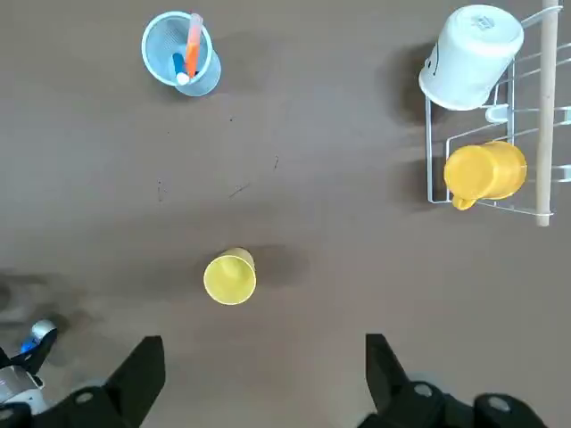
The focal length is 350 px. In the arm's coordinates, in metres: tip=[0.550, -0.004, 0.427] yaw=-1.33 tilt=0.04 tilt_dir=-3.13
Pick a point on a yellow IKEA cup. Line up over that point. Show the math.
Yellow IKEA cup: pixel (491, 169)
Where the gripper would land: (284, 209)
Offset right in the picture ≈ 0.242 m
Offset up in the picture ≈ 0.068 m
Picture right, in the arm's axes = (cos(yaw), sin(yaw)) = (cos(-1.33), sin(-1.33)) = (0.238, -0.971)
Picture up, in the arm's axes = (-sin(yaw), cos(yaw)) = (0.971, 0.238)
Move = offset right * picture right + offset up * picture up = 0.242 * (0.238, -0.971) + 0.068 * (0.971, 0.238) = (0.124, -0.219) m
Target = tip + move = (0.550, -0.004) + (0.124, -0.219) = (0.674, -0.223) m
Length of the move = sqrt(0.124^2 + (-0.219)^2) = 0.252 m
Lined up already (within 0.02 m)? 0.252 >= 0.02, so no
